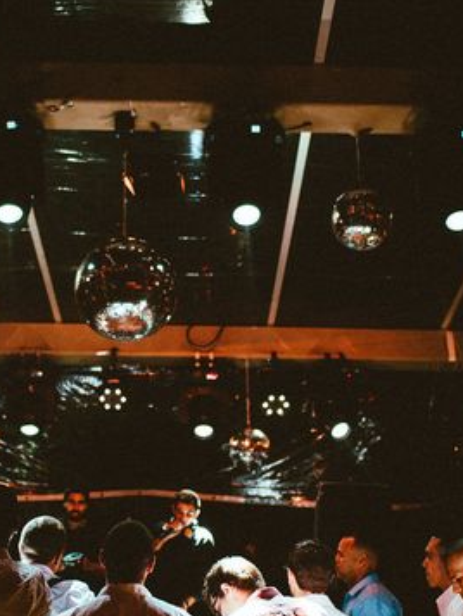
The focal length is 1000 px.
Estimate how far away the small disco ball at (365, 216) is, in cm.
464.8
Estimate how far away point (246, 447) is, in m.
7.309
